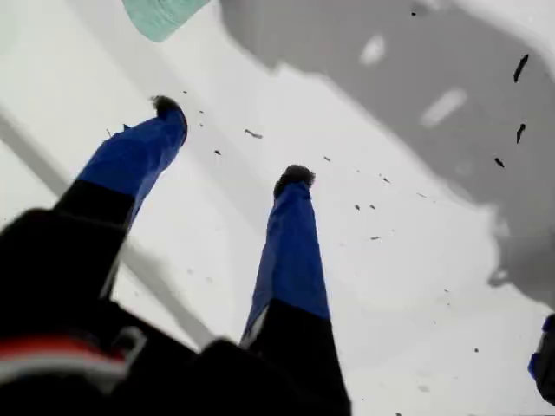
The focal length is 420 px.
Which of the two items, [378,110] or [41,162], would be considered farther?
[41,162]

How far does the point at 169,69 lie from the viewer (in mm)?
238

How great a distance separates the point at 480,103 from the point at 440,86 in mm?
19

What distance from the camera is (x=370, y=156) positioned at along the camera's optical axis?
0.228 m

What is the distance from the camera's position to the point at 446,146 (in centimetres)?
21.0

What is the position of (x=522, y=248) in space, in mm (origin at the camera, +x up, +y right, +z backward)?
(-21, 133, -231)

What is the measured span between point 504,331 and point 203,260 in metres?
0.218

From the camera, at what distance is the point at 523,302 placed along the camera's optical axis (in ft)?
0.832

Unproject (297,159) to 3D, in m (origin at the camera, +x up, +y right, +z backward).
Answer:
(0.029, 0.013, -0.246)

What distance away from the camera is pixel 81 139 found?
30.1 cm

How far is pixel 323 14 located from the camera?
0.191 metres

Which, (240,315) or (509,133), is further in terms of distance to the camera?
(240,315)

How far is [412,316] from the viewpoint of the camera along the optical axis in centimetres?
29.5

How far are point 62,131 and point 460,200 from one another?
0.867ft

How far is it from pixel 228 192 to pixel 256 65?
94 mm

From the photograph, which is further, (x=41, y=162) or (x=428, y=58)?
(x=41, y=162)

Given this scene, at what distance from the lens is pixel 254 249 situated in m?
0.310

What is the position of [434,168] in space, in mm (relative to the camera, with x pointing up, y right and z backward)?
(21, 82, -219)

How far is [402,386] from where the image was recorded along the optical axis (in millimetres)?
346

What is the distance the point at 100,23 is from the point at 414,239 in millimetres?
216

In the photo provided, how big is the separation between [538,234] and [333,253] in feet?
0.384
